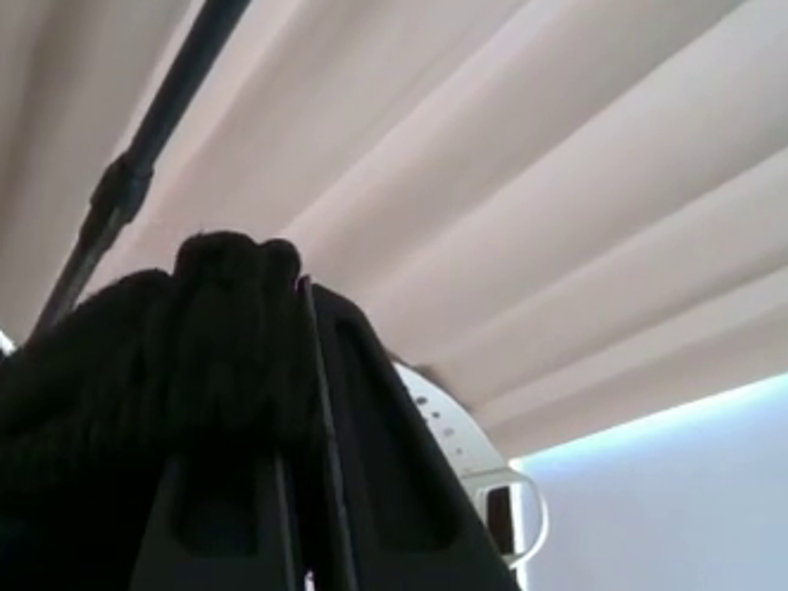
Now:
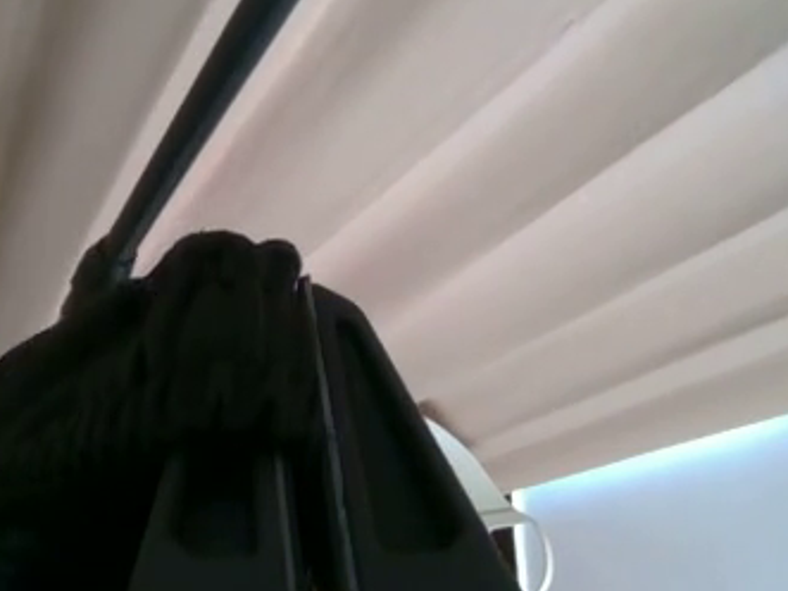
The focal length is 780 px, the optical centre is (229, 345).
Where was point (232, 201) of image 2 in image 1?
[237, 151]
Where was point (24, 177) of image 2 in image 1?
[39, 128]
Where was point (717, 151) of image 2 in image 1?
[706, 94]
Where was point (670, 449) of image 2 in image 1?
[666, 413]
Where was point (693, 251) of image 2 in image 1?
[686, 201]
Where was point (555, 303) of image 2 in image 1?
[553, 257]
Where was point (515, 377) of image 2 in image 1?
[514, 337]
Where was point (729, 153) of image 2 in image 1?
[718, 97]
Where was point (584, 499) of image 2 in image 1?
[582, 465]
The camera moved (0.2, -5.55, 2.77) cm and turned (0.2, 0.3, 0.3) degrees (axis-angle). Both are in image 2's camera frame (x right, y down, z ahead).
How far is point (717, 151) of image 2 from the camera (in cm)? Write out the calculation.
Match in image 1: (706, 94)
Lens distortion: small
Corrected for the turn = (706, 94) rotated by (-0.2, -0.3, -0.3) degrees = (699, 95)
Shift in y = 95 - 151 = -56 px
Pixels from centre = 95 - 345 = -250 px
Depth = (focal length · move down - pixels from centre · move ahead) / shift = (780 · (-5.55) - (-250) · 2.77) / (-56) = (-4329 - (-692.5)) / (-56) = -3636.5 / (-56) = 64.9 cm
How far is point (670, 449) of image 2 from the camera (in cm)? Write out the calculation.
Match in image 1: (666, 413)
Lens distortion: small
Corrected for the turn = (666, 413) rotated by (-0.2, -0.3, -0.3) degrees = (661, 413)
Shift in y = 413 - 449 = -36 px
Pixels from centre = 413 - 345 = 68 px
Depth = (focal length · move down - pixels from centre · move ahead) / shift = (780 · (-5.55) - 68 · 2.77) / (-36) = (-4329 - 188.36) / (-36) = -4517.36 / (-36) = 125.5 cm
